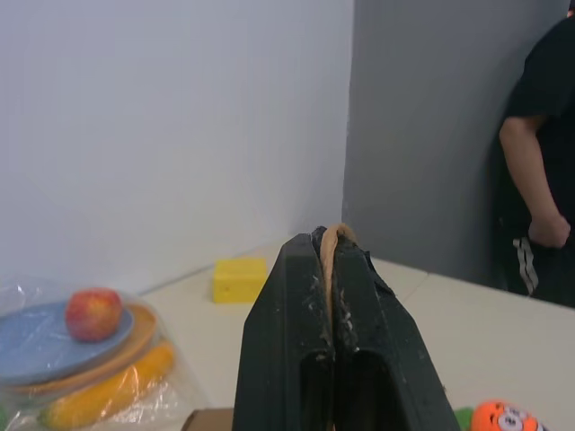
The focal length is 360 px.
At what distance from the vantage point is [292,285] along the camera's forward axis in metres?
0.068

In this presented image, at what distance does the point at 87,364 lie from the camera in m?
0.396

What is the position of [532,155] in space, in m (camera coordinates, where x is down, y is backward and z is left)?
(-0.143, -0.854, -0.580)

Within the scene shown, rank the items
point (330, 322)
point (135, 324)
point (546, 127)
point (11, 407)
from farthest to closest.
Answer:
point (546, 127), point (135, 324), point (11, 407), point (330, 322)

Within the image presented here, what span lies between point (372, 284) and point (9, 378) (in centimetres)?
46.2

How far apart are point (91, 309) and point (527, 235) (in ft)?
3.236

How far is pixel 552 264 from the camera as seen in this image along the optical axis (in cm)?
88.7

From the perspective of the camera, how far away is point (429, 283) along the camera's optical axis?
0.770 meters

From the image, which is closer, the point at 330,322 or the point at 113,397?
the point at 330,322

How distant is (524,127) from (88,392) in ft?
3.301

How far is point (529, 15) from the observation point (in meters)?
0.861

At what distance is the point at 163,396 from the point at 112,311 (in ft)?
0.472

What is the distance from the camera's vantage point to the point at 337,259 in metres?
0.076

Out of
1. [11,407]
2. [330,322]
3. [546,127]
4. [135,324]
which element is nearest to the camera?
[330,322]

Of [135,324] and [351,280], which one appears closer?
[351,280]

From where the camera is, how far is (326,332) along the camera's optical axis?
0.192ft

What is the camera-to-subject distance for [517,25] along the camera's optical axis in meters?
0.874

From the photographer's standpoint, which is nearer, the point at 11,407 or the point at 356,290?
the point at 356,290

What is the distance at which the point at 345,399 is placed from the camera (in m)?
0.061

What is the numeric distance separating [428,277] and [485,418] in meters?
0.458

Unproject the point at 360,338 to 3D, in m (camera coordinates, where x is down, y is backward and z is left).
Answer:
(0.020, -0.059, -0.011)

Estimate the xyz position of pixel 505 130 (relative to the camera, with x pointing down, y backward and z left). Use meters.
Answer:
(-0.211, -0.884, -0.532)
